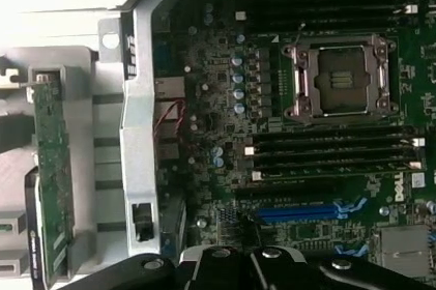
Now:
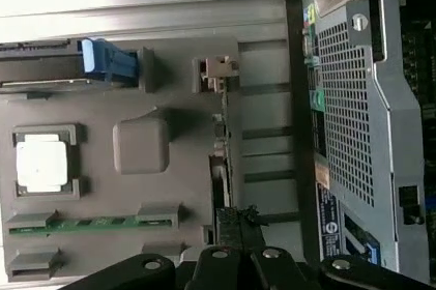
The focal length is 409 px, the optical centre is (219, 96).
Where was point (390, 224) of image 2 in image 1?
[128, 239]
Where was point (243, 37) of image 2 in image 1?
[97, 47]
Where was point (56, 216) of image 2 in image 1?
out of view
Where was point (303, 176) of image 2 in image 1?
hidden
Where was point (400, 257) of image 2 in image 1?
hidden
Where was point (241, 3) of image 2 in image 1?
[96, 13]
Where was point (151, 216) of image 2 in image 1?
out of view
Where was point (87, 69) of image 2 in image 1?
out of view
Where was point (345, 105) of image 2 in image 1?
hidden
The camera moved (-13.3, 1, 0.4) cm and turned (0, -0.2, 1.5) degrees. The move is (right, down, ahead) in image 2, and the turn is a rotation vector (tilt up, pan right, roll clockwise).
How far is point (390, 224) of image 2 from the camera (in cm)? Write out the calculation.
Match in image 1: (128, 239)
Lens distortion: small
Without the rotation = (128, 239) rotated by (0, 0.2, -1.5) degrees = (133, 241)
Shift in x = 133 - 390 = -257 px
Pixels from centre = 133 - 219 = -86 px
Depth = (focal length * move right - pixels from centre * move ahead) / shift = (409 * (-13.3) - (-86) * 0.4) / (-257) = (-5439.7 - (-34.4)) / (-257) = -5405.3 / (-257) = 21.0 cm
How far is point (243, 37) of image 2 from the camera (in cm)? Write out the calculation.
Match in image 1: (97, 47)
Lens distortion: small
Without the rotation = (97, 47) rotated by (0, 0.2, -1.5) degrees = (97, 50)
Shift in x = 97 - 243 = -146 px
Pixels from centre = 97 - 219 = -122 px
Depth = (focal length * move right - pixels from centre * move ahead) / shift = (409 * (-13.3) - (-122) * 0.4) / (-146) = (-5439.7 - (-48.8)) / (-146) = -5390.9 / (-146) = 36.9 cm
